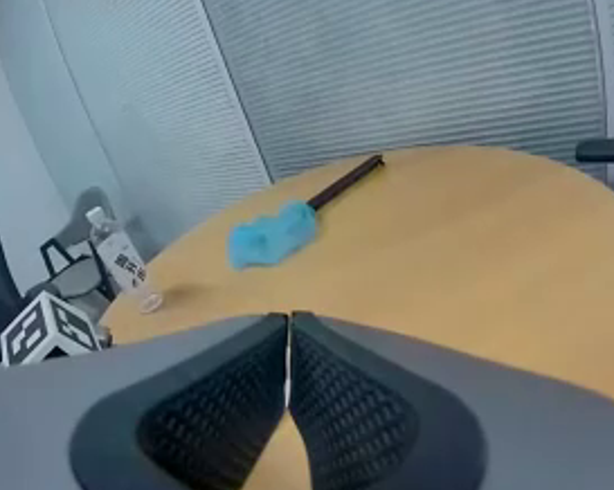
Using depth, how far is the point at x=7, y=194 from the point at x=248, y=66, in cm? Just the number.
237.6

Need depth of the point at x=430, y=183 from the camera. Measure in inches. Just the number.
27.7

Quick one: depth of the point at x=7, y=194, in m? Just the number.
2.084

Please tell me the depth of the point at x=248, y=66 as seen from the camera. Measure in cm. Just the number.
97.4

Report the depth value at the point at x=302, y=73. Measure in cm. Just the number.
91.3

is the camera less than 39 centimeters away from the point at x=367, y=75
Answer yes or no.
no

